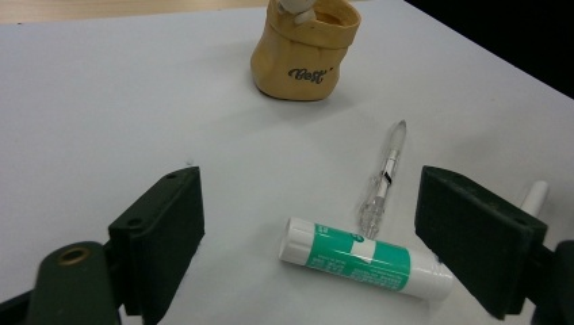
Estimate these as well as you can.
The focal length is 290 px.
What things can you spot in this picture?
I can see a tan sack-shaped holder, a clear pen, a green-and-white tube, part of a white rod-like object and two dark gripper jaws.
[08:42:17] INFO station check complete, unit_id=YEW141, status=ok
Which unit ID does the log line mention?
YEW141
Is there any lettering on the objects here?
Yes, there is lettering on some of them.
How far does the tan paper-bag cup at (307, 46) lie from the point of view of this shot?
9.2 inches
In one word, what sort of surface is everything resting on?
Table
